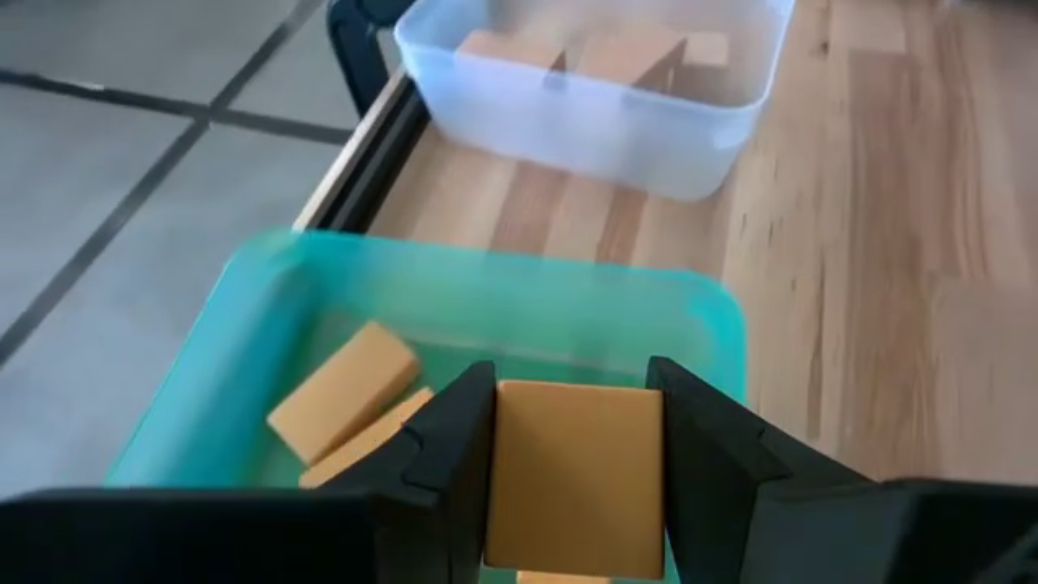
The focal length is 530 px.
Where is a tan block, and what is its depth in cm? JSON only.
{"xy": [368, 372], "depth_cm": 22.2}
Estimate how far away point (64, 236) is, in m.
1.502
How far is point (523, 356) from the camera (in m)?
0.235
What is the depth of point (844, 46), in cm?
33.3
